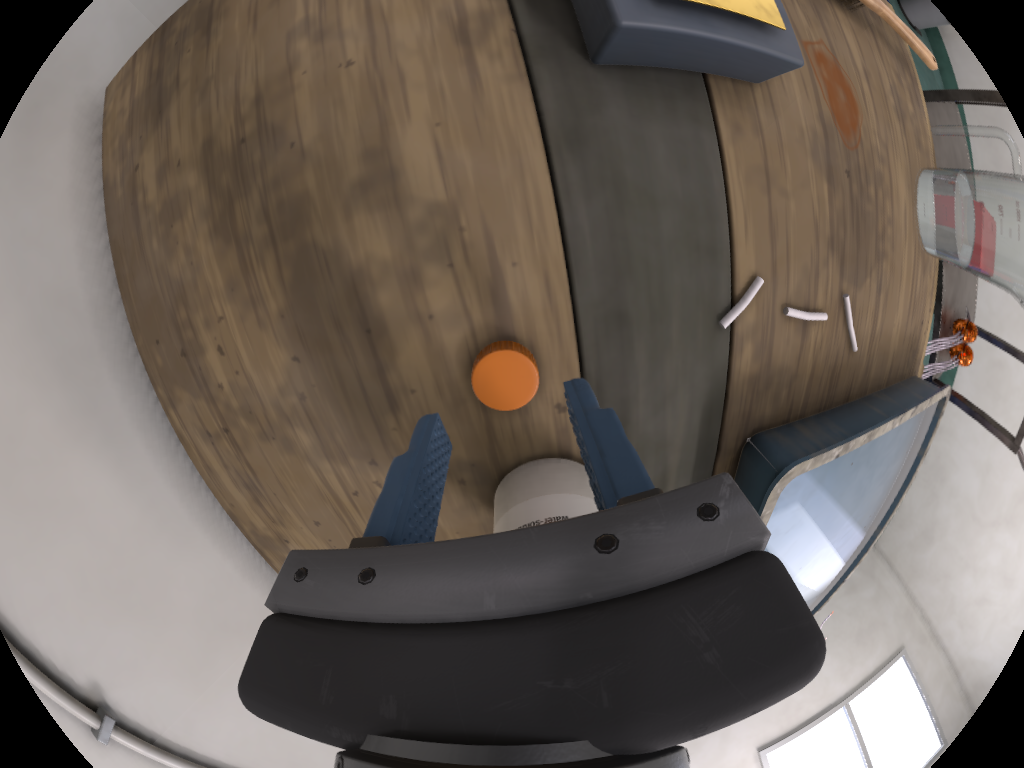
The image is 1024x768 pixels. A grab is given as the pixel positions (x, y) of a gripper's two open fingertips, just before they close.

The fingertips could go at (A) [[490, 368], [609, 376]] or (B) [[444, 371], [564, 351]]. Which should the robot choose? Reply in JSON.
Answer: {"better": "B", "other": "finger_hits_object"}

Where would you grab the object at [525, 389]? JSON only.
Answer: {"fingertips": [[455, 372], [555, 370]]}

